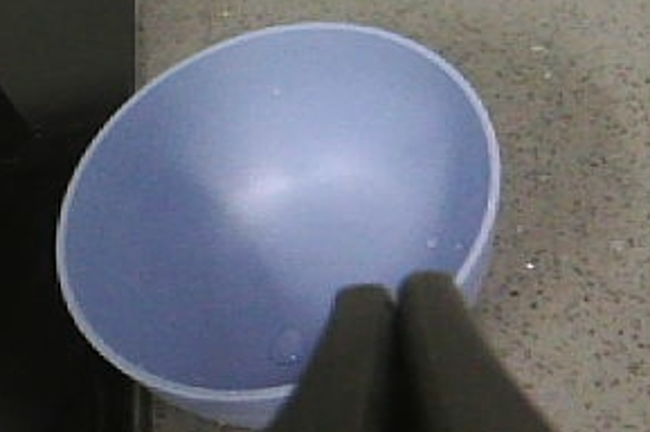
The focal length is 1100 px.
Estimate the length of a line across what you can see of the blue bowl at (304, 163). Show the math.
Actual size ~ 14.8 cm
Opposite edges: (82, 327), (474, 92)
Size in the image = sqrt((474 - 82)**2 + (327 - 92)**2) = 457 px
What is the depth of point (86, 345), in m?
0.417
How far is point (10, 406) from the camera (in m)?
0.406
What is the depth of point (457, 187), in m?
0.402
